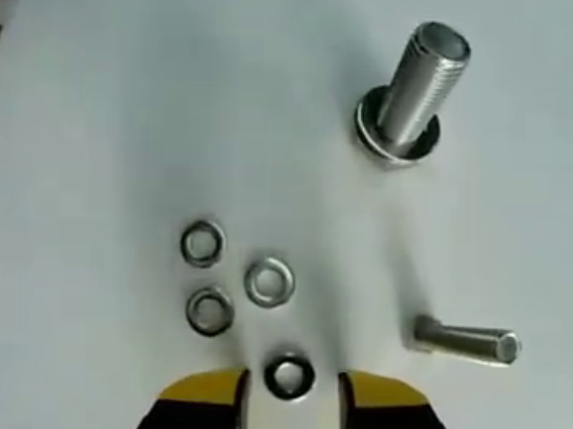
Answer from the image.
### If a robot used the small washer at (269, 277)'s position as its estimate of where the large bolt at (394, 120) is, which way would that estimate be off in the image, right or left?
Left.

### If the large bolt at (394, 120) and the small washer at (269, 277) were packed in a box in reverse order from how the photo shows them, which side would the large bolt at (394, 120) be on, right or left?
Left.

